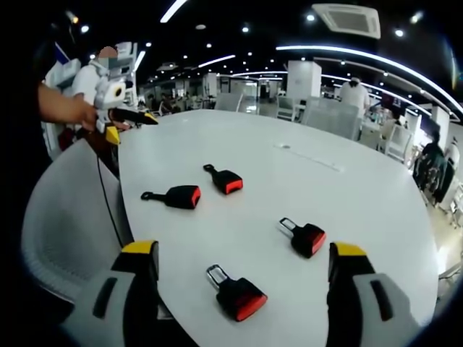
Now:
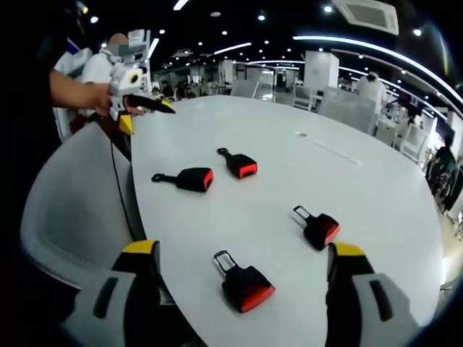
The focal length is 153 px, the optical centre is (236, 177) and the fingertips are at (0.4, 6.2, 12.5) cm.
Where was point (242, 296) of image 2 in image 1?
[236, 306]
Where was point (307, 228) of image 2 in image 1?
[293, 238]
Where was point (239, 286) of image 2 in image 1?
[232, 297]
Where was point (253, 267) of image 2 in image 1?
[244, 279]
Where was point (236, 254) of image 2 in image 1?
[227, 268]
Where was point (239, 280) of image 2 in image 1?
[232, 291]
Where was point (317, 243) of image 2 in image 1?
[305, 252]
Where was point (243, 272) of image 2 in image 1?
[235, 283]
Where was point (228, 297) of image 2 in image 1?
[223, 307]
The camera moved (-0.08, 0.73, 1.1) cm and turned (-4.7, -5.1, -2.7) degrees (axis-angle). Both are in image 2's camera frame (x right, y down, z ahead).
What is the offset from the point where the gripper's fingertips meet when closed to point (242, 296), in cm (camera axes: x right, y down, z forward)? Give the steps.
Same point in image 1: (236, 306)
Lens distortion: too large to triangulate
Depth ≈ 12.8 cm
Right of the camera ≈ 0.6 cm
Down from the camera ≈ 12.8 cm
Offset = (right, down, depth) - fingertips = (0.6, 12.8, 12.8) - (0.4, 6.2, 12.5) = (0.2, 6.6, 0.3) cm
Between the fingers? no
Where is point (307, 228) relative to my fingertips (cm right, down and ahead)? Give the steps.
Same point in image 1: (293, 238)
Lens distortion: too large to triangulate
Depth ≈ 21.1 cm
Right of the camera ≈ 10.9 cm
Down from the camera ≈ 7.9 cm
Offset = (right, down, depth) - fingertips = (10.9, 7.9, 21.1) - (0.4, 6.2, 12.5) = (10.5, 1.7, 8.6) cm
Between the fingers? no
